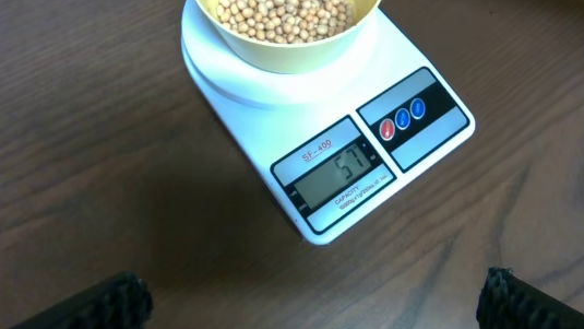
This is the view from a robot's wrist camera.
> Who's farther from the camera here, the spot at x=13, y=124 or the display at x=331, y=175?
spot at x=13, y=124
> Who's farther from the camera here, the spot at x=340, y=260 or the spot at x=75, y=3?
spot at x=75, y=3
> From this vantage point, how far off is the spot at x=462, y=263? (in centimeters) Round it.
23
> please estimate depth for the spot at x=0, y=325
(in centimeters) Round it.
22
